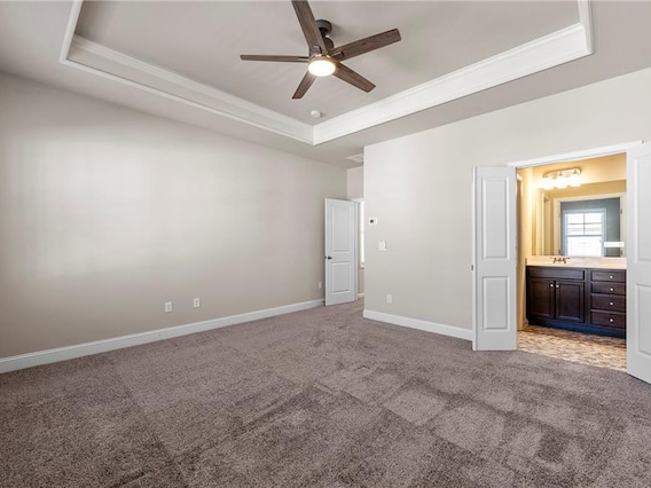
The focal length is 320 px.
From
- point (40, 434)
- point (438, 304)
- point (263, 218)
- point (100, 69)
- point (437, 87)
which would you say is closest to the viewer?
point (40, 434)

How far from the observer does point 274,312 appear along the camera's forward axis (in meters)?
5.36

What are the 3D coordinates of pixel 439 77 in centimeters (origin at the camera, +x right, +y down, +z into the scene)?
(127, -185, 350)

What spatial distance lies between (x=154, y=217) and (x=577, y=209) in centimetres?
613

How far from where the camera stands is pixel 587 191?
15.7 ft

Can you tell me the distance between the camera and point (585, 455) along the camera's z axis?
185 cm

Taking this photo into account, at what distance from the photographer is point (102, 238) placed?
143 inches

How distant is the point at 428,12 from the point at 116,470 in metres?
3.77

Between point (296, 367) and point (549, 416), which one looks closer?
point (549, 416)

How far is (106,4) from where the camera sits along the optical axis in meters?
2.40

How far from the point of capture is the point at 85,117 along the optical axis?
3487 mm

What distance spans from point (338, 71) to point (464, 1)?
1066 millimetres

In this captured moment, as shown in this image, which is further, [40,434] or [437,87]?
[437,87]

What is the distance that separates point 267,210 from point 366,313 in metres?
2.38

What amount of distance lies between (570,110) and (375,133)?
2.24m

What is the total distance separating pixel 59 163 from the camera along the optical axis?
3.33 meters

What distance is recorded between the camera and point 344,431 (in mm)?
2082

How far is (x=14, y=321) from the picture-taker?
3.11 m

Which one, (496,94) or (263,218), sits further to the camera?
(263,218)

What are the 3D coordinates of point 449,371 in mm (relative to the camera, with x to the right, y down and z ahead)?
(1196, 1229, 3035)

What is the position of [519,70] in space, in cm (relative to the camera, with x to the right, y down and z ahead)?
(186, -166, 303)

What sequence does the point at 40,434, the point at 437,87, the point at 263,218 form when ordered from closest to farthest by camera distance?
1. the point at 40,434
2. the point at 437,87
3. the point at 263,218

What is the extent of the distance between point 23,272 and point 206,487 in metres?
3.02
